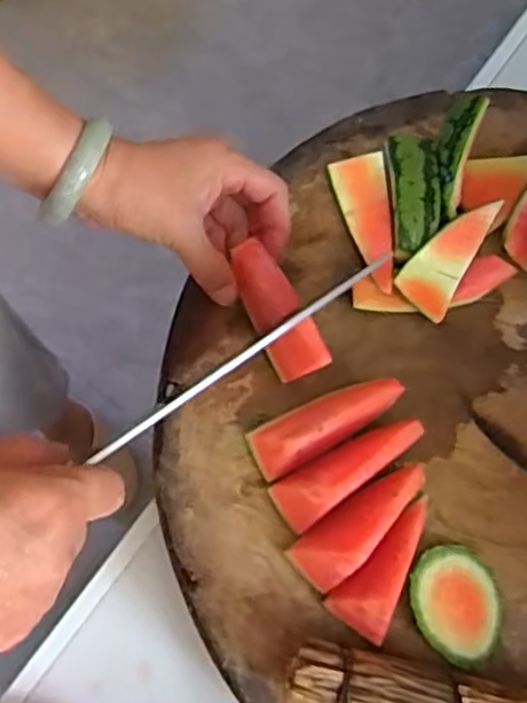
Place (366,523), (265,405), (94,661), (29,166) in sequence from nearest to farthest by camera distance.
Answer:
(29,166), (366,523), (265,405), (94,661)

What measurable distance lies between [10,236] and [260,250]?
3.167 ft

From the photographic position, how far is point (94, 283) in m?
1.25

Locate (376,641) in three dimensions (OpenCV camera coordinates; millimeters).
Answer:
(59, 154, 426)

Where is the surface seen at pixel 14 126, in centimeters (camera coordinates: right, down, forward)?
(-13.1, -11.7, 34.5)

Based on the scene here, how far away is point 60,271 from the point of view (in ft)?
4.10

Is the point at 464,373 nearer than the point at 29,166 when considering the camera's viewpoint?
No

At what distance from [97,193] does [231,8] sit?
117.9 centimetres

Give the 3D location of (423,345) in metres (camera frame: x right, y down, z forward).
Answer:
(0.102, -0.006, 0.477)

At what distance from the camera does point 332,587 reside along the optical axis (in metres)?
0.42

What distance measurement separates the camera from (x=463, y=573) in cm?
45.0

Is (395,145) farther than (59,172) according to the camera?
Yes

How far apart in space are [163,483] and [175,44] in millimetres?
1240

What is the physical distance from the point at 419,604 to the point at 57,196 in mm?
307

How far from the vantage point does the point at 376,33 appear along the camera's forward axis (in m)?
1.35

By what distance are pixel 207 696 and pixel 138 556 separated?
0.317 feet

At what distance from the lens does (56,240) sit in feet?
4.10

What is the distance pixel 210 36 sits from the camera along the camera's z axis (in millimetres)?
1407

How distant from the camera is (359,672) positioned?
0.41 metres

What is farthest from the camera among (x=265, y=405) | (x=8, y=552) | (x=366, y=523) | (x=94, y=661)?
(x=94, y=661)

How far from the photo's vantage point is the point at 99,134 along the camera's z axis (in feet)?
1.22

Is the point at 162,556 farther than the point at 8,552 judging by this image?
Yes

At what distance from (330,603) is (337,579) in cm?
2.8
